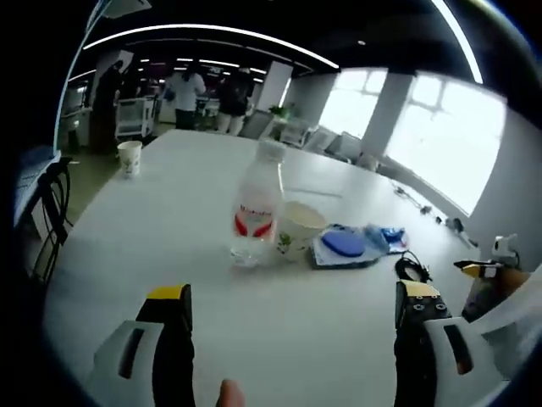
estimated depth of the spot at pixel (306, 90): 479.0 centimeters
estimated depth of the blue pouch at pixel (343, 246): 34.8 centimeters
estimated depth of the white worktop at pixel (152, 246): 21.1 centimeters
